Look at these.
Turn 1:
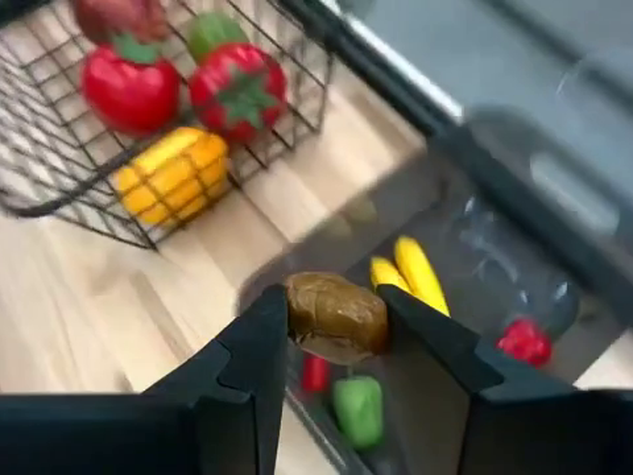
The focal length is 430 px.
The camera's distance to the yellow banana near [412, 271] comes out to 0.28 m.
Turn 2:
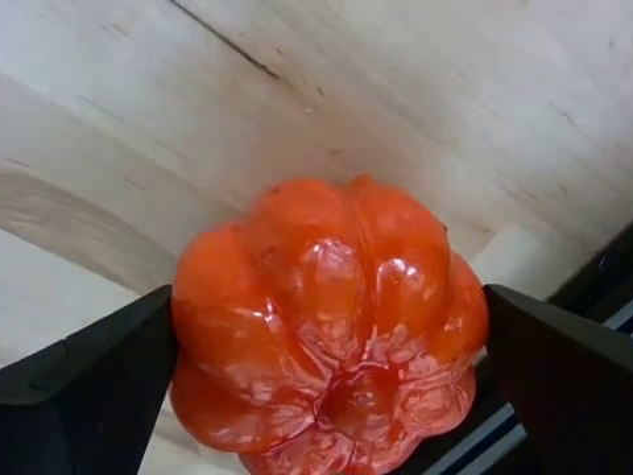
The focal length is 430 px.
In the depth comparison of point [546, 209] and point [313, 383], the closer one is point [313, 383].
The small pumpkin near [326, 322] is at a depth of 0.08 m.
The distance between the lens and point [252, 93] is 0.11 m.
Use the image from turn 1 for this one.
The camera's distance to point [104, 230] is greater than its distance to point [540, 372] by 0.25 m.
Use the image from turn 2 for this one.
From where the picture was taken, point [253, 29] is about 0.10 m away.
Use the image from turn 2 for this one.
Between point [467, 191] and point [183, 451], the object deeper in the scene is point [183, 451].
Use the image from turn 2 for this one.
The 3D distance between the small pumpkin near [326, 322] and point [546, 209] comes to 0.09 m.
